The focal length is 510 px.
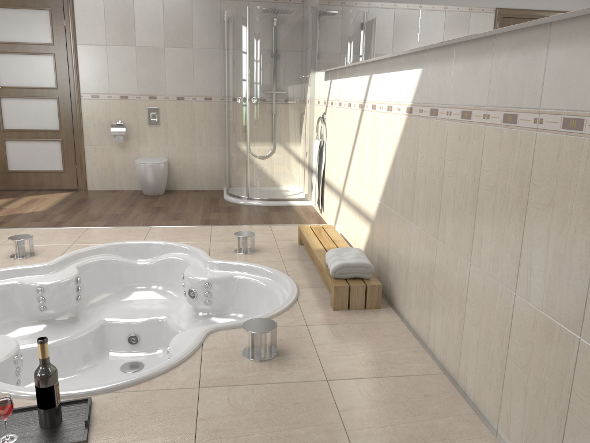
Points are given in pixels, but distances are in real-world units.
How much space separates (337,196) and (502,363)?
2.52 m

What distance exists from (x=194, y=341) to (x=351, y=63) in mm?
2016

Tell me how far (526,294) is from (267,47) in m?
3.93

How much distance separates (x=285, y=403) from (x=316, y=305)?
919 millimetres

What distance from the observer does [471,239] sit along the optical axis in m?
1.89

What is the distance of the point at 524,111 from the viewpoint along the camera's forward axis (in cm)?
155

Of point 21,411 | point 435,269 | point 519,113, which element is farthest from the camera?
point 435,269

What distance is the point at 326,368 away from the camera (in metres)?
2.11

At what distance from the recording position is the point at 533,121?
1.51 metres

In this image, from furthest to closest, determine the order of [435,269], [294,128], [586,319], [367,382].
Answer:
[294,128] > [435,269] > [367,382] > [586,319]

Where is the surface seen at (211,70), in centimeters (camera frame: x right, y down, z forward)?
(-92, -168, 567)

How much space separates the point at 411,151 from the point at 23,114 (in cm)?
473

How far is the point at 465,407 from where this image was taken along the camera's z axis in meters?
1.87

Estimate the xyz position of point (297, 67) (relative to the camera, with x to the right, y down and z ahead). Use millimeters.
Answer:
(25, -1491, 4944)

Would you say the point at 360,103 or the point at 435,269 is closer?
the point at 435,269

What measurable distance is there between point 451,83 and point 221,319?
6.91ft

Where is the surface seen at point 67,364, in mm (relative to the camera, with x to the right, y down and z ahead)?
(-1419, 888, 3181)

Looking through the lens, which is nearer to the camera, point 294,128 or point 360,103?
point 360,103

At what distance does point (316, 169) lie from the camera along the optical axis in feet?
15.0

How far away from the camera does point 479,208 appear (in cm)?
183

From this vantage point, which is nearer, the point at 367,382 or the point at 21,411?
the point at 21,411

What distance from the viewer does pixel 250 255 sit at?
11.7 ft

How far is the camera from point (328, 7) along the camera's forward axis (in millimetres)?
3964
